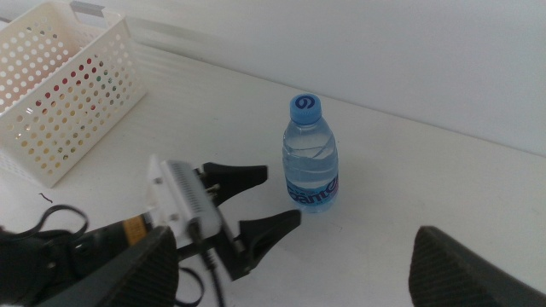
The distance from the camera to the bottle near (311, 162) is 40.5 cm.
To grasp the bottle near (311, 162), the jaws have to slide right.
